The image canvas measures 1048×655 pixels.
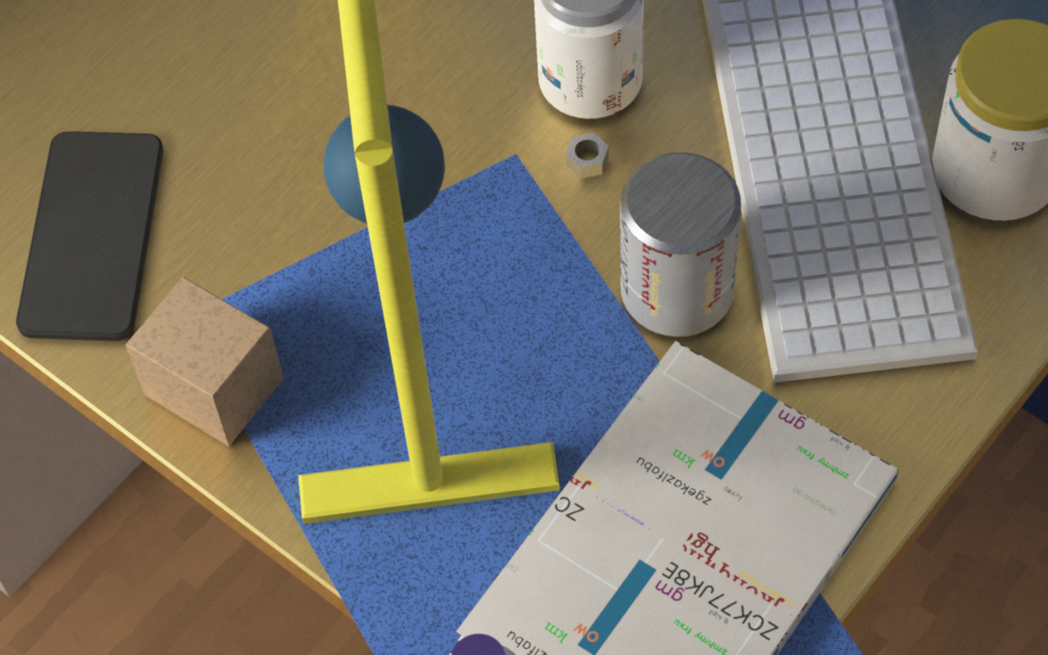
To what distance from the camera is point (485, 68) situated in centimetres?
161.5

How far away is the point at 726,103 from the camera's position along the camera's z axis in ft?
5.170

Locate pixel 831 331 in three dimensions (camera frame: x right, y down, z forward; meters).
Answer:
(0.196, 0.002, 1.481)

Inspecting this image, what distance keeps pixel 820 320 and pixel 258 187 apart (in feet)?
1.278

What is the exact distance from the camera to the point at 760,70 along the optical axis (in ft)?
5.208

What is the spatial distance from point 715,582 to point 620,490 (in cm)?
8.3

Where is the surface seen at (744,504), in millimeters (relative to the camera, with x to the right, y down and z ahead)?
(135, 108, 1424)

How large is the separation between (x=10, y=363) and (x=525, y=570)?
2.394 ft

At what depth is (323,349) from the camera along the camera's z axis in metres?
1.507

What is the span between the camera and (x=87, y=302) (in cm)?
152.3

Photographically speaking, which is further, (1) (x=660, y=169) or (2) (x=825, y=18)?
(2) (x=825, y=18)

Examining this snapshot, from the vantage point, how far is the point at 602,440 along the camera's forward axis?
4.756 ft

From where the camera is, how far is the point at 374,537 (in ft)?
4.722

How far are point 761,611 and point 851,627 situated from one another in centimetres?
80.3

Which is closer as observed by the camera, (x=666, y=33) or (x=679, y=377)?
(x=679, y=377)

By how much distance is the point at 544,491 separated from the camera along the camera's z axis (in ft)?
4.748

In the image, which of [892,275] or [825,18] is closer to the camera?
[892,275]
